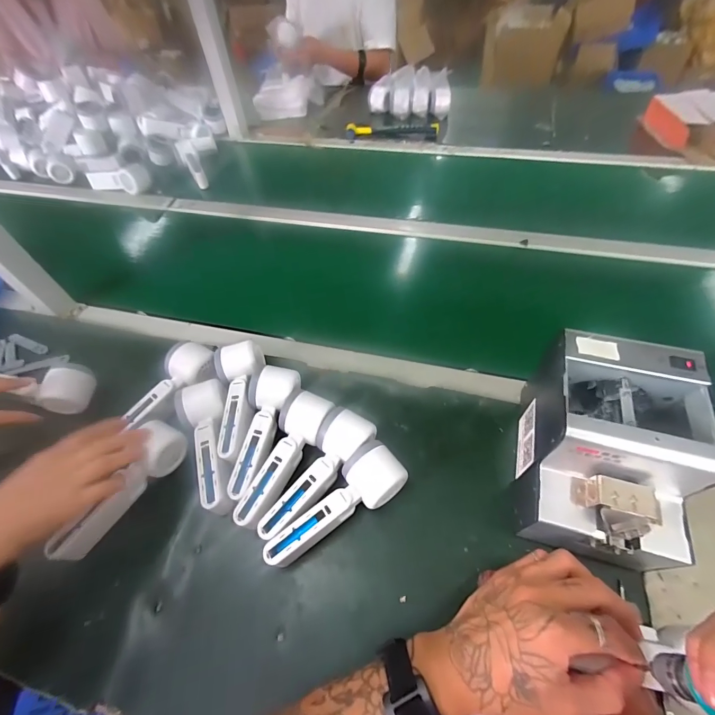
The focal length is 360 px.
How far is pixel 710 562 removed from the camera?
0.367 metres

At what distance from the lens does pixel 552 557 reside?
0.303 meters

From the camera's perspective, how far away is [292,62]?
3.612 feet

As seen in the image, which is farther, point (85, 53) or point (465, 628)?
point (85, 53)

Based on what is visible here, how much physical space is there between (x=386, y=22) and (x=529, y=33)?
136.5 cm

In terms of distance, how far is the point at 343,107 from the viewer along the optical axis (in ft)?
3.497

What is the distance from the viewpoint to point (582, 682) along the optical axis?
25.8 cm

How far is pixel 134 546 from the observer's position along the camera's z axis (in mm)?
410

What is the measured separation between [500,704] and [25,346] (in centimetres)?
75.4

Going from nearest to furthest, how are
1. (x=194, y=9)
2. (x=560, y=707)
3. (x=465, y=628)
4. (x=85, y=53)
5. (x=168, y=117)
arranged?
(x=560, y=707) < (x=465, y=628) < (x=194, y=9) < (x=168, y=117) < (x=85, y=53)

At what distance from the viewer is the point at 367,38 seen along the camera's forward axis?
122.6 cm

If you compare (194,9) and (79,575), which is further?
(194,9)

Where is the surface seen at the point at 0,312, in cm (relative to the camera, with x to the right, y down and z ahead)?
(-60.7, -7.7, 62.0)

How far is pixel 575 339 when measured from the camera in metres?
0.357

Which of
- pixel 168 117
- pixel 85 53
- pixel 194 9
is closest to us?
pixel 194 9

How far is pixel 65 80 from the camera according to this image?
95.9cm

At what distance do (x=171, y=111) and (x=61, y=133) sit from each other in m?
0.264

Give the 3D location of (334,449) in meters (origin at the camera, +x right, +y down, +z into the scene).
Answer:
(-0.027, 0.106, 0.421)

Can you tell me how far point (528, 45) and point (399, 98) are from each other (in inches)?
66.26

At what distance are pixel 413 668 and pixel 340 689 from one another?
2.41 inches

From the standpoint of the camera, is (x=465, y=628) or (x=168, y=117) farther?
(x=168, y=117)

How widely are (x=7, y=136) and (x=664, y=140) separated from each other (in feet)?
5.319

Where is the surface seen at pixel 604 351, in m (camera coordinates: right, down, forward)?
(0.235, -0.005, 0.347)
